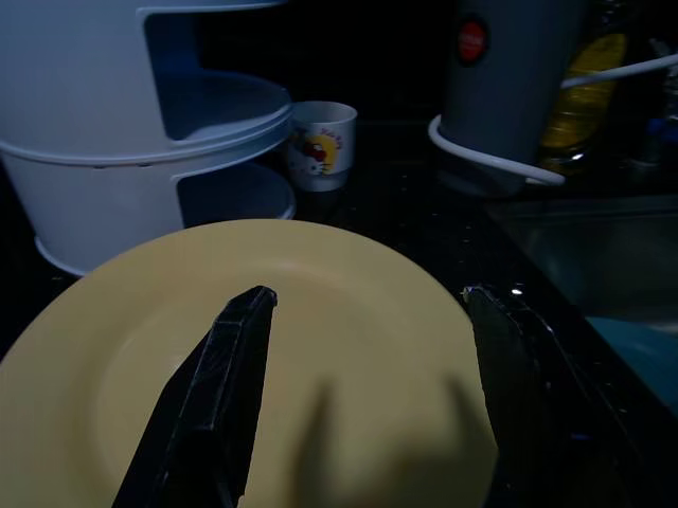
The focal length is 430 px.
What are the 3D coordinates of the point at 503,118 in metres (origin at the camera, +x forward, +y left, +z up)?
(0.434, -0.164, 0.135)

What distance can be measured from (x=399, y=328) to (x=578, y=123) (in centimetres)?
43.6

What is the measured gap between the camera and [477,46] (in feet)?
1.34

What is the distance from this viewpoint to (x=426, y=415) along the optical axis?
0.19m

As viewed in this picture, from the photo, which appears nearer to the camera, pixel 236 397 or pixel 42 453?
pixel 236 397

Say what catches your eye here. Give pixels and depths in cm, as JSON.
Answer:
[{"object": "yellow plate", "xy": [351, 350], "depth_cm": 23.2}]

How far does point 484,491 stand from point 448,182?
0.39 m

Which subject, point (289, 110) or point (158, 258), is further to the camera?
point (289, 110)

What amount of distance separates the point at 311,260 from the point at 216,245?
6.1 cm

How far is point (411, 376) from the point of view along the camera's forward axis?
0.699ft

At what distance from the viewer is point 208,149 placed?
29.6 cm

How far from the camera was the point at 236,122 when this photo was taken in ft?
1.07

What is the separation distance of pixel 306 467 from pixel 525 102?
15.54 inches

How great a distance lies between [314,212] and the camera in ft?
1.47

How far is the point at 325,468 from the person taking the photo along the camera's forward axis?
18.1 cm

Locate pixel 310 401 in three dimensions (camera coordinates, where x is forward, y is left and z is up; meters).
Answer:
(0.208, 0.015, -0.074)

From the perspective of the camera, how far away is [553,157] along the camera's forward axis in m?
0.54

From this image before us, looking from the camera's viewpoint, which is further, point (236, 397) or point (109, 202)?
point (109, 202)
